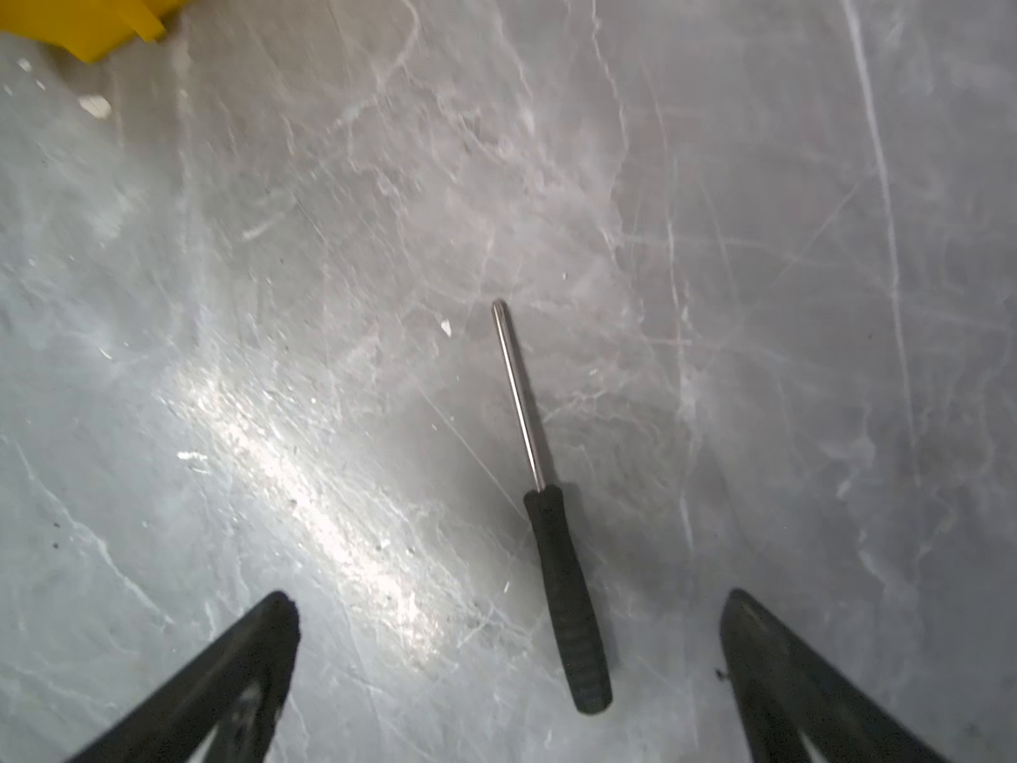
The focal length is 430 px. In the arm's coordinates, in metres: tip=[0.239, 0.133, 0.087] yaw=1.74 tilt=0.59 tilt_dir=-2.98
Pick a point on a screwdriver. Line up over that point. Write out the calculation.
Screwdriver: at (575, 626)
Spot straight below the gripper: (497, 527)
Error right in the picture ~ 0.027 m
Error up in the picture ~ -0.030 m
Picture right, in the arm's axes = (cos(yaw), sin(yaw)) = (cos(1.74), sin(1.74)) = (-0.168, 0.986)
Picture up, in the arm's axes = (-sin(yaw), cos(yaw)) = (-0.986, -0.168)
Move = error right * picture right + error up * picture up = 0.027 * (-0.168, 0.986) + (-0.030) * (-0.986, -0.168) = (0.025, 0.032) m
Target = tip + move = (0.239, 0.133) + (0.025, 0.032) = (0.264, 0.165) m
Length of the move = sqrt(0.025**2 + 0.032**2) = 0.041 m
Lined up already (within 0.02 m)? 0.041 >= 0.02, so no
